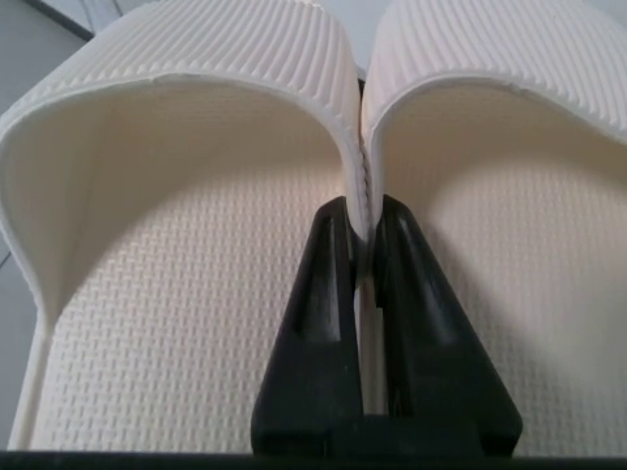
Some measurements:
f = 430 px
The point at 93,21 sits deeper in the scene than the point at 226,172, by 68 centimetres.
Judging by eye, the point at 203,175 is 23 centimetres from the camera.
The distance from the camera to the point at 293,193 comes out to 22 centimetres.
